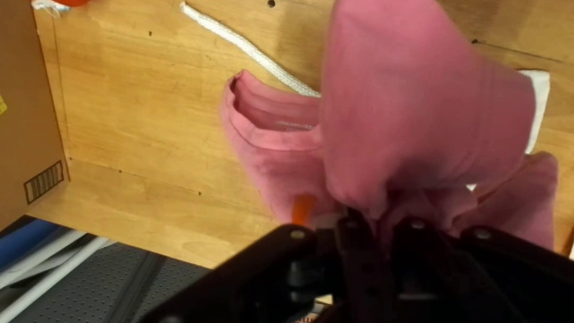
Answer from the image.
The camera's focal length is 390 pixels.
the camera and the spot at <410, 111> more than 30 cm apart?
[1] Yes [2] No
2
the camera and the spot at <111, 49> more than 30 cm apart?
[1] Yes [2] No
1
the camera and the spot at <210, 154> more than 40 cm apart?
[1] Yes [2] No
1
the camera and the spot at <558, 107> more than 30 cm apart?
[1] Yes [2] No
1
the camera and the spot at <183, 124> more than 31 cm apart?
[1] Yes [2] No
1
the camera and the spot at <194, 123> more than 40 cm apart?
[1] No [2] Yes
2
